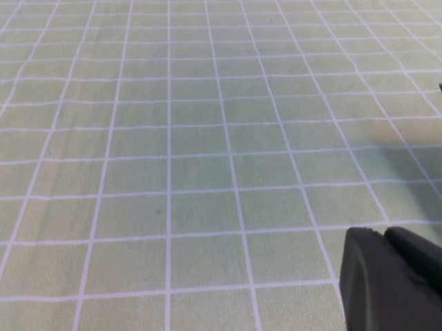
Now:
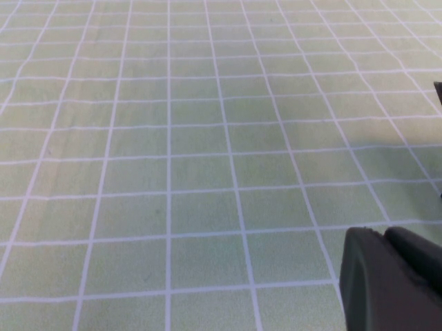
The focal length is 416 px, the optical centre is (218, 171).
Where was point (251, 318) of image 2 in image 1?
[250, 317]
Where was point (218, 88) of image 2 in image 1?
[218, 89]
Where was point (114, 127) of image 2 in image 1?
[114, 127]
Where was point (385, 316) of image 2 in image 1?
on the gripper
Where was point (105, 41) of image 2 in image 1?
[105, 42]
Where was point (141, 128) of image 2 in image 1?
[141, 128]
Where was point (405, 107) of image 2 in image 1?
[404, 107]
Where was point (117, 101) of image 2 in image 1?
[118, 101]
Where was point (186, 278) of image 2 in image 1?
[186, 278]
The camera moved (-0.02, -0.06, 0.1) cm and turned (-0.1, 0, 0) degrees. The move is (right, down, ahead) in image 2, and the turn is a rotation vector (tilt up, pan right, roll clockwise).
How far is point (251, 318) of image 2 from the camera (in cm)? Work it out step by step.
Same point in image 1: (250, 317)
Lens distortion: small
Corrected for the turn = (250, 317) rotated by (0.1, 0, 0) degrees = (250, 316)
Shift in y = 316 − 318 = -2 px, too small to triangulate
Depth ≈ 23.8 cm
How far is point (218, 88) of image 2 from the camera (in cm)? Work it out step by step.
Same point in image 1: (218, 89)
Lens distortion: small
Corrected for the turn = (218, 89) rotated by (0.1, 0, 0) degrees = (218, 88)
Shift in x = 218 − 218 = 0 px, too small to triangulate
Depth ≈ 41.5 cm
